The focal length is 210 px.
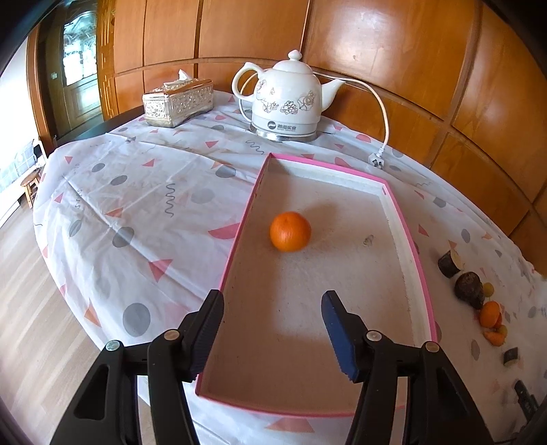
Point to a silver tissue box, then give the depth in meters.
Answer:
[177, 103], 0.385 meters

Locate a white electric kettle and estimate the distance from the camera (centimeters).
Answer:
[287, 98], 32.5 centimeters

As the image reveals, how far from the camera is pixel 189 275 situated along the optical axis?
178 mm

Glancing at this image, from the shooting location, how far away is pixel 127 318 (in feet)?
0.466

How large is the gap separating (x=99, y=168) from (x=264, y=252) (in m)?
0.362

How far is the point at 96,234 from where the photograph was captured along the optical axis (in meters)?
0.190

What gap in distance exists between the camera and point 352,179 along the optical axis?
0.958 feet

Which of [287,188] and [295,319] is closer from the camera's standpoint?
[295,319]

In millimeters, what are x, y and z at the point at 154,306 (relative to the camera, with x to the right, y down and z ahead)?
(-101, 59, 153)

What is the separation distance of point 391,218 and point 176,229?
26.9cm

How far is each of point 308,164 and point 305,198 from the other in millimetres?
60

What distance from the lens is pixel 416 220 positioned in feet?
0.937

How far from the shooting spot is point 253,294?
17.3cm

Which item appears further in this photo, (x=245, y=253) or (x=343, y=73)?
(x=343, y=73)

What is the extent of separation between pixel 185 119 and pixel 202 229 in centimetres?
38.6

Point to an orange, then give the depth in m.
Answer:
(290,232), 0.187 m

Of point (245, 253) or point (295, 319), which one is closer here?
point (295, 319)

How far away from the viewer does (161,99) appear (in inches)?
14.03

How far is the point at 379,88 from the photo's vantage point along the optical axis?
34.6 cm

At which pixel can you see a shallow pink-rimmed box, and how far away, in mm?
(379, 279), 198 mm

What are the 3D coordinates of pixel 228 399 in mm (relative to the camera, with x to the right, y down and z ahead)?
(-29, 109, 109)
